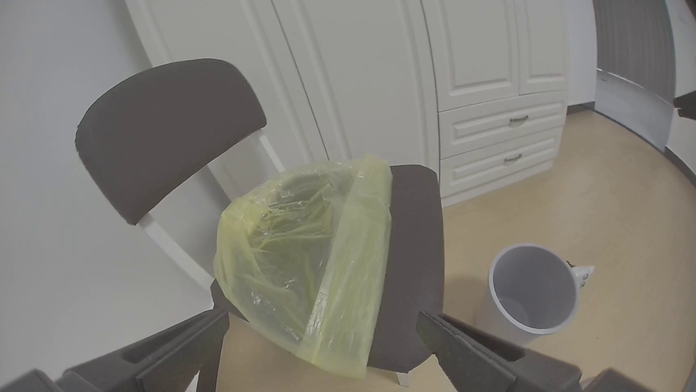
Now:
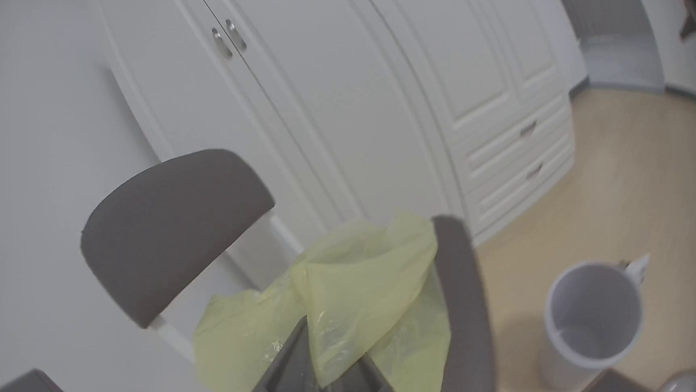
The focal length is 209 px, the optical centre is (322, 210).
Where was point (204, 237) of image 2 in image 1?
[198, 142]
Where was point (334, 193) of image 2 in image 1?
[323, 126]
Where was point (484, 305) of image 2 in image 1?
[438, 241]
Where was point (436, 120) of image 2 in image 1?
[436, 82]
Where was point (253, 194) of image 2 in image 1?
[248, 110]
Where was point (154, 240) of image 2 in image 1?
[151, 138]
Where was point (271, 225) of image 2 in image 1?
[259, 143]
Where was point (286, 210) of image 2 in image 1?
[274, 132]
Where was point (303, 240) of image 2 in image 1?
[285, 165]
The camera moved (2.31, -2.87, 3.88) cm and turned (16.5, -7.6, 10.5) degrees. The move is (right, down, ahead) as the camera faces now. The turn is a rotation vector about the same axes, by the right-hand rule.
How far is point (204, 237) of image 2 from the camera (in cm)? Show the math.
Match in image 1: (198, 142)
Lens distortion: too large to triangulate
Depth by eye ≈ 33.8 cm
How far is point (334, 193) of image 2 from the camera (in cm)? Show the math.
Match in image 1: (323, 126)
Lens distortion: small
With the camera's turn undone = (323, 126) rotated by (-16.5, 7.6, -10.5) degrees = (341, 188)
Shift in x = 341 - 334 = 7 px, too small to triangulate
Depth by eye ≈ 62.5 cm
